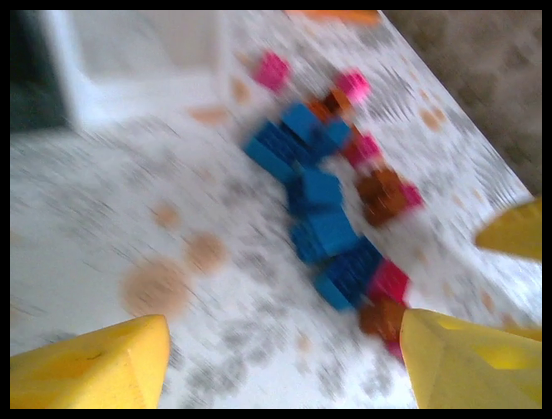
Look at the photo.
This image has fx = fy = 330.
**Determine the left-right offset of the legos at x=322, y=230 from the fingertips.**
right 31 mm

